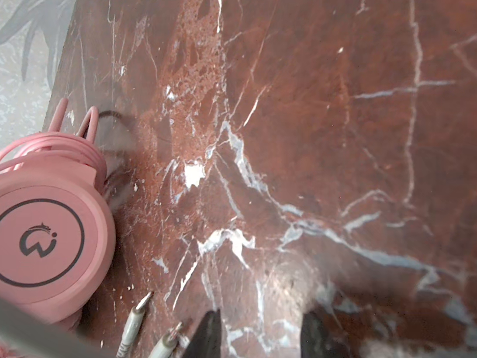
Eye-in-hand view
What direction, left or right, puts the gripper in line with the black-ringed W-like emblem @ x=42, y=227? Return JSON. Answer: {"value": "left"}
If the hand keeps moving straight where it points, how far until the fingertips are level with the black-ringed W-like emblem @ x=42, y=227? (in millimeters) Return JSON. Answer: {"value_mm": 95}
